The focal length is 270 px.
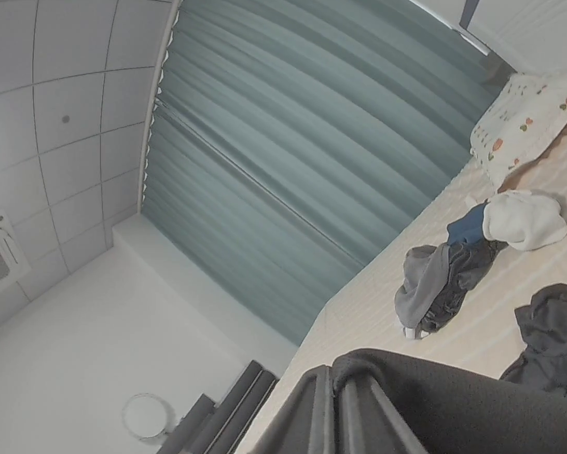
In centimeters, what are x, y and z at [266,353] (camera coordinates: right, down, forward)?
(-23.0, 146.8, 300.2)

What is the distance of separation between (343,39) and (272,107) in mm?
700

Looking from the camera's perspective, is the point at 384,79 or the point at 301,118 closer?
the point at 384,79

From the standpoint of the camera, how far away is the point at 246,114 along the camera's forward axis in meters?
2.056

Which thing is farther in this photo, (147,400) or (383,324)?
(147,400)

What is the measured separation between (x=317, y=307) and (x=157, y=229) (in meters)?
2.329

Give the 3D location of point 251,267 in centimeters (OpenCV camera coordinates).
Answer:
(-34.9, 43.7, 289.2)

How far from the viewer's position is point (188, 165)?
2657 mm

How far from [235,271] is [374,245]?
1676mm

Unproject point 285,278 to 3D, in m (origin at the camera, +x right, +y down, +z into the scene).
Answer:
(0.010, 0.519, 2.709)

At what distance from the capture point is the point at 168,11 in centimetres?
186.4

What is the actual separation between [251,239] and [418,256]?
7.063ft

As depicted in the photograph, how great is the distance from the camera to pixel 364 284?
4.779ft

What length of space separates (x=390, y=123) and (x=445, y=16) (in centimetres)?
71.5

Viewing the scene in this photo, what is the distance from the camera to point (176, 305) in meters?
3.230

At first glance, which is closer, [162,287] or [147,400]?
[147,400]

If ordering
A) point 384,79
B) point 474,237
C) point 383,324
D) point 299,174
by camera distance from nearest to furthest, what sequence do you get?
point 474,237, point 383,324, point 384,79, point 299,174

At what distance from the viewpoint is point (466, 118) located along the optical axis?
4.269 feet

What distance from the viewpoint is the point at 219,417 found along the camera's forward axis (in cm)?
237.3

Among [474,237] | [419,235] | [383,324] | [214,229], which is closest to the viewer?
[474,237]

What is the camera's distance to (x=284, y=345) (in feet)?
10.297

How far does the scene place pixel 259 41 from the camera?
1720mm

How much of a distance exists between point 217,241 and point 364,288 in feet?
6.435
